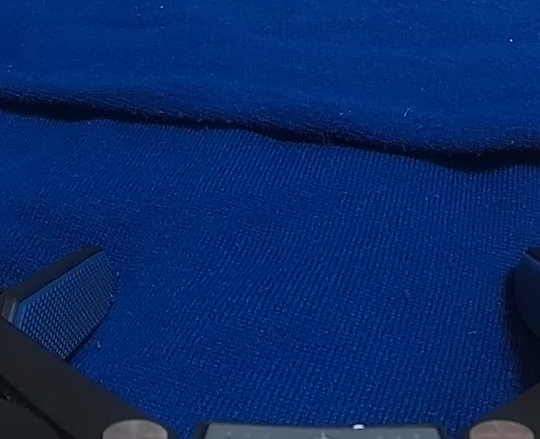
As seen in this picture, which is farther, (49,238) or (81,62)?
(81,62)

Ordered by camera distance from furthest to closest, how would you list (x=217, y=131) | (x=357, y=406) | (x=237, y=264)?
(x=217, y=131) → (x=237, y=264) → (x=357, y=406)

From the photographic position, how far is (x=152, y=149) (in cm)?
17.3

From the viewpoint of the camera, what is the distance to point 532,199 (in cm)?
15.5

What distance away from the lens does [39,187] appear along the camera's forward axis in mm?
164

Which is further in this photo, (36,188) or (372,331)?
(36,188)

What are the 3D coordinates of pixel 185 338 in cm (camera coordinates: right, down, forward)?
(-1.9, 2.6, 13.4)

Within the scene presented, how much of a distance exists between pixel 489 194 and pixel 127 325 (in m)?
0.096

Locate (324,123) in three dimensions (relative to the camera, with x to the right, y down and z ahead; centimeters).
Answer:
(1.5, -2.6, 17.0)

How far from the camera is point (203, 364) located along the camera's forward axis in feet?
0.426

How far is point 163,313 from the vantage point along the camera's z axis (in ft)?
0.457

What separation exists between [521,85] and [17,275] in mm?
149

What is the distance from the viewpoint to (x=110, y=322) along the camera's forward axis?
0.453 ft

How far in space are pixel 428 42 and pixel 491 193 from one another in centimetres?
6.7

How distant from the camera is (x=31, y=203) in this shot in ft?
0.523

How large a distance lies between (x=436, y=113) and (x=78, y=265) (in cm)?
10.5

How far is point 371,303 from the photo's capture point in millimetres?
139

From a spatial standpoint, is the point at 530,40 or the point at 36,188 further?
the point at 530,40

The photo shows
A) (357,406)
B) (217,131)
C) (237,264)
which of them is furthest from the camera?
(217,131)

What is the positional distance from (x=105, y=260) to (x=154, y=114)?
0.059 meters

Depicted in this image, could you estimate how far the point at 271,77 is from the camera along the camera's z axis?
7.32 inches

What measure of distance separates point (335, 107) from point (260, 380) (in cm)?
8.2

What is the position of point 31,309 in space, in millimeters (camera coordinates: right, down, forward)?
(-41, 16, 100)
